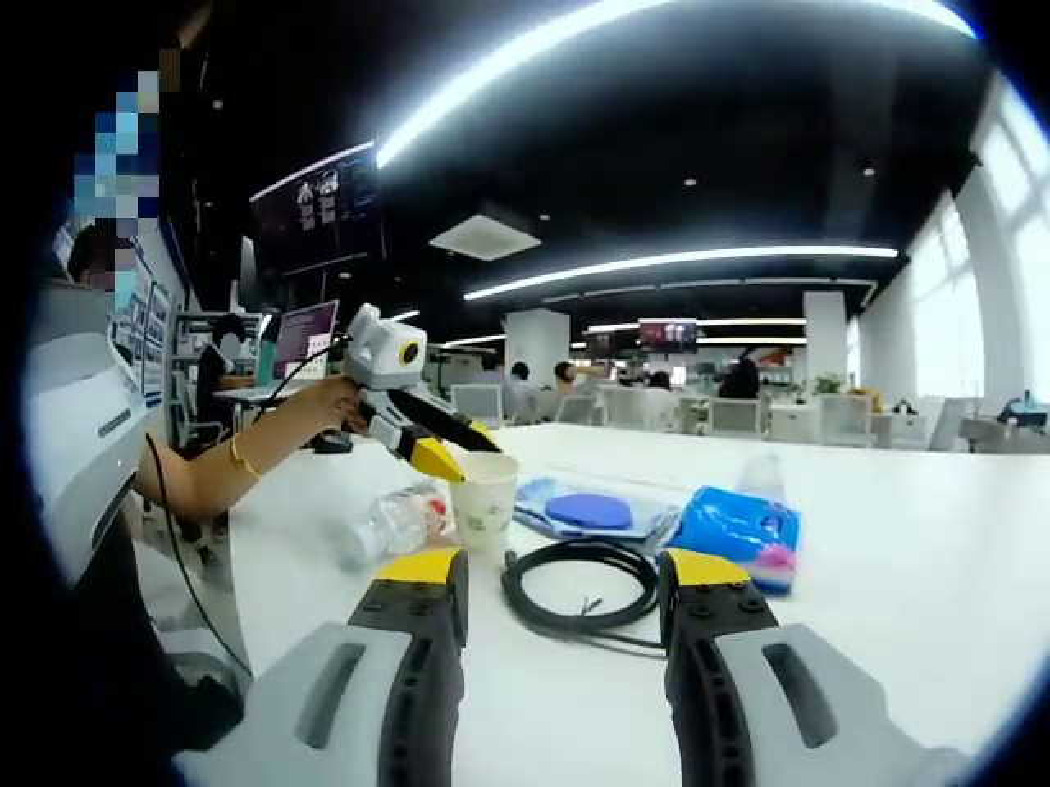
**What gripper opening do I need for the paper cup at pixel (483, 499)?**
Approx. 5.9 centimetres.

